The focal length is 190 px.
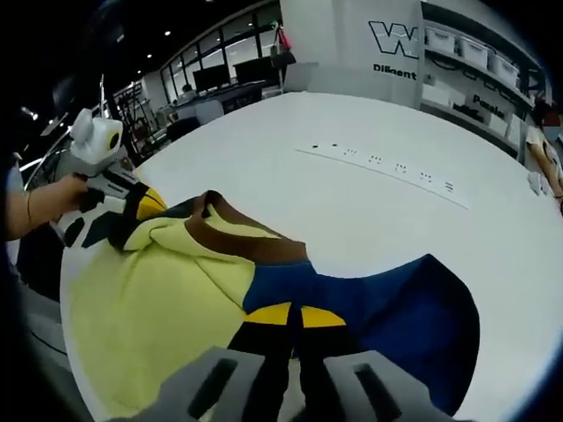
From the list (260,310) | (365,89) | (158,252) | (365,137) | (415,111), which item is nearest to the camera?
(260,310)

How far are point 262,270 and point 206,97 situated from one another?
2284mm

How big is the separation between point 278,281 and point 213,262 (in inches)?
2.82

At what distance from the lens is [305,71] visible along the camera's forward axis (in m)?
1.655

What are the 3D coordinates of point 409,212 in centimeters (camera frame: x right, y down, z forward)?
(14.2, 0.0, 17.4)

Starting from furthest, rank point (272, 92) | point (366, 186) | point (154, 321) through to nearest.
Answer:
point (272, 92) → point (366, 186) → point (154, 321)

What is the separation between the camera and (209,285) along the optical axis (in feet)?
0.476

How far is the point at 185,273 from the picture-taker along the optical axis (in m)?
0.156

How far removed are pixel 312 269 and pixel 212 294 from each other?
0.086 meters

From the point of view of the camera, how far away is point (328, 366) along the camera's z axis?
4.8cm

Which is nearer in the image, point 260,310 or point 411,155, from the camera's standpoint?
point 260,310

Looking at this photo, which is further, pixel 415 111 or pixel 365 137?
pixel 415 111

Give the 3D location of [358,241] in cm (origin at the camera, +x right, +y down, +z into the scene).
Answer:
(7.1, 2.8, 15.9)

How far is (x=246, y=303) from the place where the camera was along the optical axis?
123 mm

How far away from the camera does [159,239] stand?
0.171 metres

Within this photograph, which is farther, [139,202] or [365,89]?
[365,89]

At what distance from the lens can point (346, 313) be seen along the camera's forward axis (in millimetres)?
106

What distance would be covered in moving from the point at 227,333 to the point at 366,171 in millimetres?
251

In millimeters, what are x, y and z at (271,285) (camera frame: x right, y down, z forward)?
(-7, 51, 122)

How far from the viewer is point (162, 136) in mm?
3333

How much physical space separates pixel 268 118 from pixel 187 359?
1.763ft

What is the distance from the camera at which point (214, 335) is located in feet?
0.367

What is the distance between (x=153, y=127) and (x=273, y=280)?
5649 millimetres
